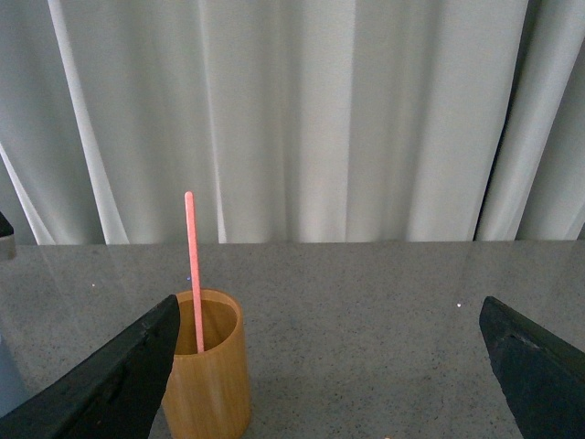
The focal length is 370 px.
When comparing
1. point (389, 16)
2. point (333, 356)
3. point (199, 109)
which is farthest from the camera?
point (199, 109)

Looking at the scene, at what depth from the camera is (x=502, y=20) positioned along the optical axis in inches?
18.34

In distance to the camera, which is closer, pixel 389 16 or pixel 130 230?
pixel 389 16

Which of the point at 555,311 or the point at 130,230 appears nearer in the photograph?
the point at 555,311

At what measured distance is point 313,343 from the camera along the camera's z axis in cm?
44.5

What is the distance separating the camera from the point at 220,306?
0.331 metres

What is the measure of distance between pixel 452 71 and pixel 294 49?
22.3cm

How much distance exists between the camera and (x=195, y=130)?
22.40 inches

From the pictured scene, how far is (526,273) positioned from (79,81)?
70.5 cm

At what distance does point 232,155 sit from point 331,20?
229 mm

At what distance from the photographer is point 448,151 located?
562mm

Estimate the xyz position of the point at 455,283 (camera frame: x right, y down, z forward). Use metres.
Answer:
(0.244, 0.090, 0.543)

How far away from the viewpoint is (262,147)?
559 millimetres

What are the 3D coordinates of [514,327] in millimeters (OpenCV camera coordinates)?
(53, 25, 86)

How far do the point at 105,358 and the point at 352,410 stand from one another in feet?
1.155

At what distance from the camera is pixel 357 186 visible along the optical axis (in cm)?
58.6

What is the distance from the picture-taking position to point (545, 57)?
1.626 feet

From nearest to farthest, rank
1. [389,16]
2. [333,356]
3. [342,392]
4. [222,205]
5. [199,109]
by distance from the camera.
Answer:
[342,392]
[333,356]
[389,16]
[199,109]
[222,205]

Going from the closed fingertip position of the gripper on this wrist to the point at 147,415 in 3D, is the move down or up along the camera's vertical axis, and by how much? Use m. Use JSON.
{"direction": "down", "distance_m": 0.021}

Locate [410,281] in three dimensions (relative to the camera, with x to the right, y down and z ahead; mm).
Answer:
(178, 86, 547)

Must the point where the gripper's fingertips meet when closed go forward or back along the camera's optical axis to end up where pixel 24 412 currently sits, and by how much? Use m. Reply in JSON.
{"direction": "back", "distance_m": 0.040}

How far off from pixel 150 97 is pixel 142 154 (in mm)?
87

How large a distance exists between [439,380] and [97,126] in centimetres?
55.3

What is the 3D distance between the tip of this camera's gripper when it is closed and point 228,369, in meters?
0.220

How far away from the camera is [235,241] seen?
2.106ft

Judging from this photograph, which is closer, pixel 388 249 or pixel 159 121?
pixel 159 121

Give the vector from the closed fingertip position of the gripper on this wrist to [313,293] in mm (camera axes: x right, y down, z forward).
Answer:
(21, 77, 425)
